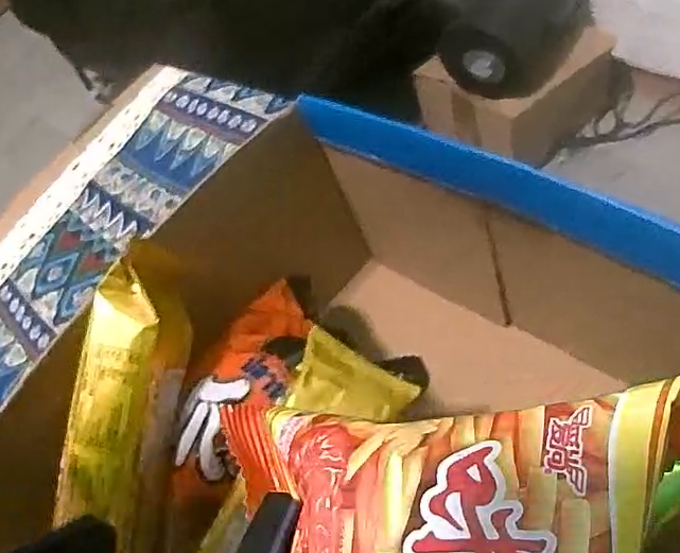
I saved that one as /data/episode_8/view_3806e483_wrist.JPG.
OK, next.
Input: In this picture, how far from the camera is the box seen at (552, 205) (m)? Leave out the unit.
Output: 0.208
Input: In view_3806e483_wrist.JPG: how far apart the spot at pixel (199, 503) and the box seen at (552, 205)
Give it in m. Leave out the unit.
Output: 0.162
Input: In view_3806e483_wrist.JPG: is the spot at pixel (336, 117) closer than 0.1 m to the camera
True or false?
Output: false
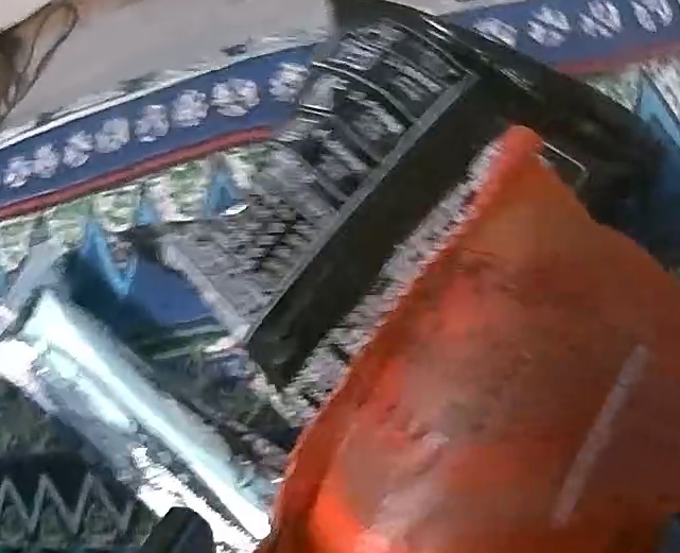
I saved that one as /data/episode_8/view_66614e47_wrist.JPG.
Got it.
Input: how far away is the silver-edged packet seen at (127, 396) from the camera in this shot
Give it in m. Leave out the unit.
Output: 0.155
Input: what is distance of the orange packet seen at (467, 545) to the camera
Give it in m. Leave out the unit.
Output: 0.103
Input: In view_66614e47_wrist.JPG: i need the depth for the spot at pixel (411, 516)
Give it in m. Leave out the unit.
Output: 0.105
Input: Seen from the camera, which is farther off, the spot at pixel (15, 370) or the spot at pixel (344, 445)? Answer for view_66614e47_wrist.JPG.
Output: spot at pixel (15, 370)
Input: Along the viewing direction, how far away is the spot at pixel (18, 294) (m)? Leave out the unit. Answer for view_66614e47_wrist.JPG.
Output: 0.176
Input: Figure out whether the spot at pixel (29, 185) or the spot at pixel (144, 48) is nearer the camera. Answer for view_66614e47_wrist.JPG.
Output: spot at pixel (29, 185)
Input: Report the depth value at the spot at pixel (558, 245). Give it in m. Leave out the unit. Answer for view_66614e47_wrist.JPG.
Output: 0.113
